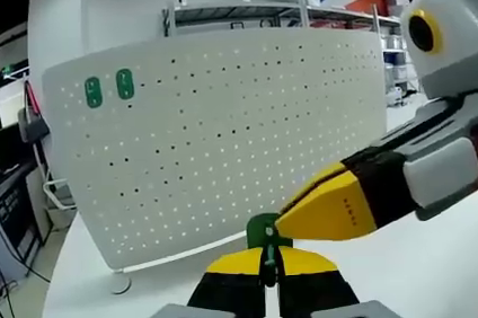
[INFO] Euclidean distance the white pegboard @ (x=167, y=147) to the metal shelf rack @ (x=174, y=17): 196 cm.
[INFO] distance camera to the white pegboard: 34 cm.
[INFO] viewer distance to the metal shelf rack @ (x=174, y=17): 183 cm.
